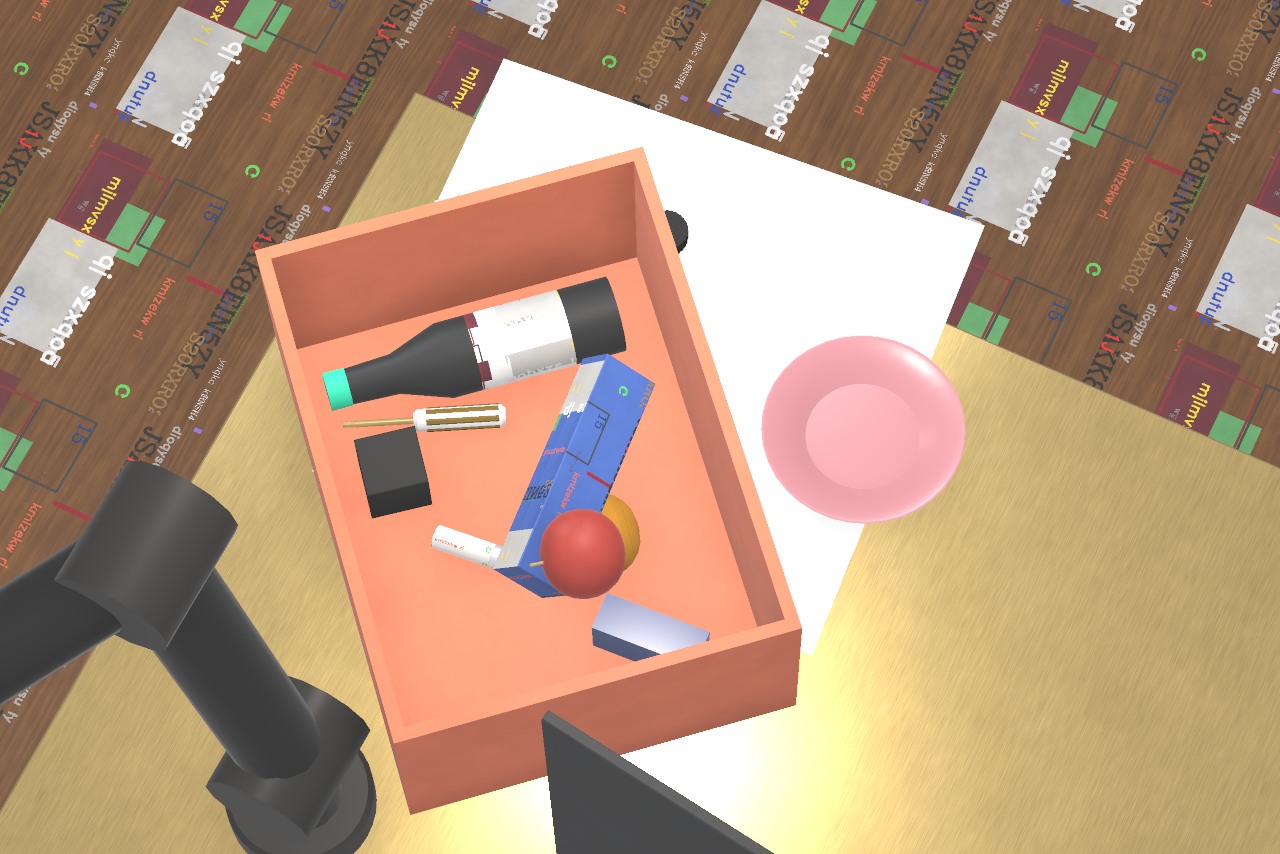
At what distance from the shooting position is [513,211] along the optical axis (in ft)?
9.368

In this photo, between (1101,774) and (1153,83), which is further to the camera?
(1153,83)

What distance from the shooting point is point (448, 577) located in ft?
9.475

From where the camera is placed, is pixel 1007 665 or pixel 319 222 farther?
pixel 319 222

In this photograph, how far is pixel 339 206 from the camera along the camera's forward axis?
4.040 m

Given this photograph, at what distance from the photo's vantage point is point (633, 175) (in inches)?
112.56

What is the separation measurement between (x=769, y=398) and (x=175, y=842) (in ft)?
1.853

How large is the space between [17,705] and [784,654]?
4.333ft

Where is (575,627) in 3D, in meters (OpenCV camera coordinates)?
(-0.049, 0.152, 2.871)

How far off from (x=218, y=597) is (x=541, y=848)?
17.24 inches

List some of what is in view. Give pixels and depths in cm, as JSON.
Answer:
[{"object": "screwdriver", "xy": [445, 418], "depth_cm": 292.0}, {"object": "box", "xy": [576, 462], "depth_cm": 280.6}]

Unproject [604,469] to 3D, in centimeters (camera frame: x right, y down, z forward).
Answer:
(-2.6, 3.2, 281.9)

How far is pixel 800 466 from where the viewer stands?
2913 mm

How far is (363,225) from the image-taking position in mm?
2819

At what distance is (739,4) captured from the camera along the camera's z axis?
13.547 ft

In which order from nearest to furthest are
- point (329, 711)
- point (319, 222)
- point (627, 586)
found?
point (329, 711), point (627, 586), point (319, 222)

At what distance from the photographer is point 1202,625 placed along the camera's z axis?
286.9 cm

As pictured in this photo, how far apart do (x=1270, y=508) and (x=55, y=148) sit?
164.9cm
